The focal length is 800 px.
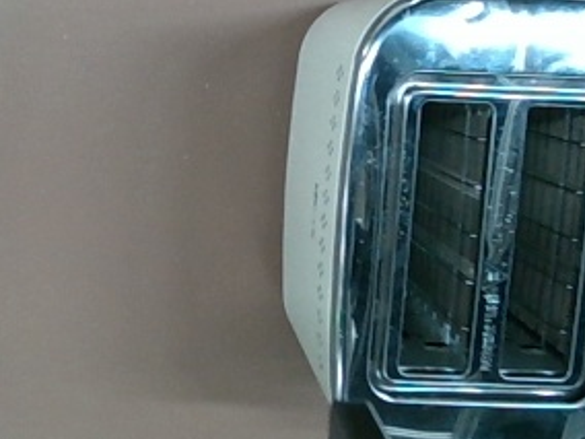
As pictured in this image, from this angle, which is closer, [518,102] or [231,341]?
[518,102]

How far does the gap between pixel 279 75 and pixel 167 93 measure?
3.10 inches

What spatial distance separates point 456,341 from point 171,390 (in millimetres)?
234

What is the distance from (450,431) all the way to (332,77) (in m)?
0.192

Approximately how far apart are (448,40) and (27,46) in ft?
0.945

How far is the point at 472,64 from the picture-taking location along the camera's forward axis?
0.395 m

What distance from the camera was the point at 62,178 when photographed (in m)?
0.546

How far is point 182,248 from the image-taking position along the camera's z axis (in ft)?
1.878

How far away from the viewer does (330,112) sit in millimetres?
435

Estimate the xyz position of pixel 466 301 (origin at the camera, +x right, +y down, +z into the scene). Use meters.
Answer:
(0.088, 0.041, 0.443)

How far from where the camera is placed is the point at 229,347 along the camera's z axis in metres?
0.595

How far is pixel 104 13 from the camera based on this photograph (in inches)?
20.72

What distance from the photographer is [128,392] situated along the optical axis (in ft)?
1.933

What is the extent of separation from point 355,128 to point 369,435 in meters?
0.268

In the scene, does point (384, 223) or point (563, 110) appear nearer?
point (384, 223)

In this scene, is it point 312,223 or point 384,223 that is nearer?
point 384,223

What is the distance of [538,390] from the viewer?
0.443 metres

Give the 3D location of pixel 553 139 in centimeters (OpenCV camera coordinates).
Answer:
(13.7, -4.4, 45.1)

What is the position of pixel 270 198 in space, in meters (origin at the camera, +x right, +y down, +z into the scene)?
(-0.017, -0.015, 0.576)

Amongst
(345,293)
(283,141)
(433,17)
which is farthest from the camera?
(283,141)

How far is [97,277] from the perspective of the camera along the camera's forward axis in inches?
22.28

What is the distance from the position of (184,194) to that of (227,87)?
82 mm

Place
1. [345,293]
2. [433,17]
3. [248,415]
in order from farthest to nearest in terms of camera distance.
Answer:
[248,415], [345,293], [433,17]
